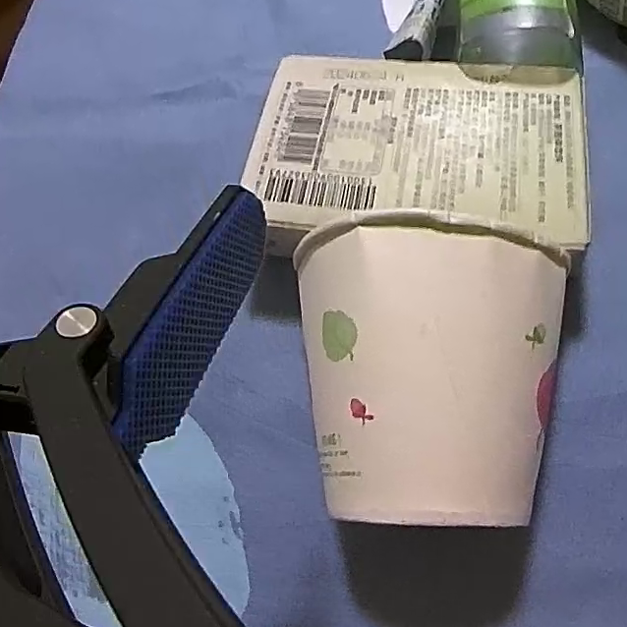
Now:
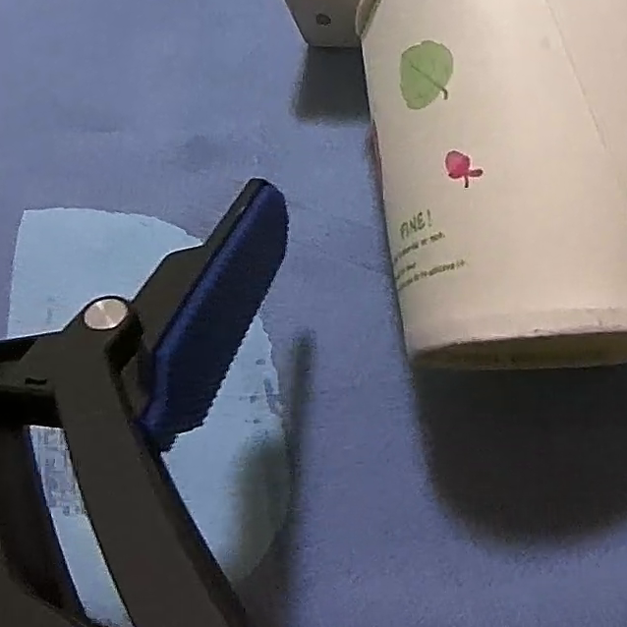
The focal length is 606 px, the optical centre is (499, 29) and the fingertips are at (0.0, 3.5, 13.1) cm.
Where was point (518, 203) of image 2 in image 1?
[397, 441]
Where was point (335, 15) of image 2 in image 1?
[279, 242]
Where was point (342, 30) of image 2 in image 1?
[285, 253]
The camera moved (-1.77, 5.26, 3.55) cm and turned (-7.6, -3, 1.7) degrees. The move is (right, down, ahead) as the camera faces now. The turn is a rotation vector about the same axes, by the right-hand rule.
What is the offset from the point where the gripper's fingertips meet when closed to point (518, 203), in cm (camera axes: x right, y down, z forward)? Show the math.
Same point in image 1: (397, 441)
Lens distortion: too large to triangulate
Depth ≈ 9.3 cm
Right of the camera = (x − centre x) × depth / focal length = (518 − 499) × 9.3 / 606 = 0.3 cm
Down from the camera = (y − centre y) × depth / focal length = (203 − 29) × 9.3 / 606 = 2.7 cm
Offset = (right, down, depth) − fingertips = (0.3, 2.7, 9.3) − (0.0, 3.5, 13.1) = (0.3, -0.8, -3.8) cm
Between the fingers? maybe
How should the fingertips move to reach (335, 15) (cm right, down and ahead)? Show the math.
Same point in image 1: (279, 242)
Lens distortion: too large to triangulate
Depth ≈ 16.3 cm
Right of the camera = (x − centre x) × depth / focal length = (335 − 499) × 16.3 / 606 = -4.4 cm
Down from the camera = (y − centre y) × depth / focal length = (15 − 29) × 16.3 / 606 = -0.4 cm
Offset = (right, down, depth) − fingertips = (-4.4, -0.4, 16.3) − (0.0, 3.5, 13.1) = (-4.4, -3.9, 3.2) cm
Between the fingers? no
